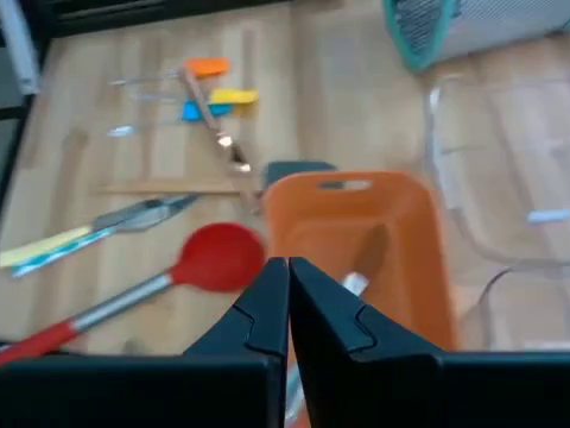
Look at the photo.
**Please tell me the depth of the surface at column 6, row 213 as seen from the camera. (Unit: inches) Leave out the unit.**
17.6

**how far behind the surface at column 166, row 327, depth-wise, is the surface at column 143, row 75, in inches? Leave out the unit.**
5.7

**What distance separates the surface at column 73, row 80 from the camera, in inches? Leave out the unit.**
21.0

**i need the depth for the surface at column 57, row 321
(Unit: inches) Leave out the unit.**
15.2

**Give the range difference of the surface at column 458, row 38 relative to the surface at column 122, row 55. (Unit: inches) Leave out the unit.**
-4.7

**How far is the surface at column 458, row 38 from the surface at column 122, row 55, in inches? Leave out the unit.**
17.4

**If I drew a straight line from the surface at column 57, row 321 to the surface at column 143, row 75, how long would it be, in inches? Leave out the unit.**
13.2

